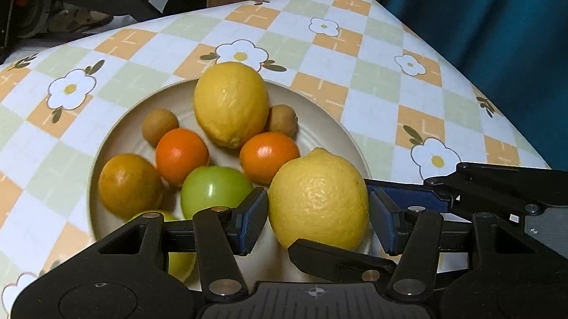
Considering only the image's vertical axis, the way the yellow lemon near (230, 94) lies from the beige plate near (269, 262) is up.
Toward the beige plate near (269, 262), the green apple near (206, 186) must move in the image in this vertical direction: down.
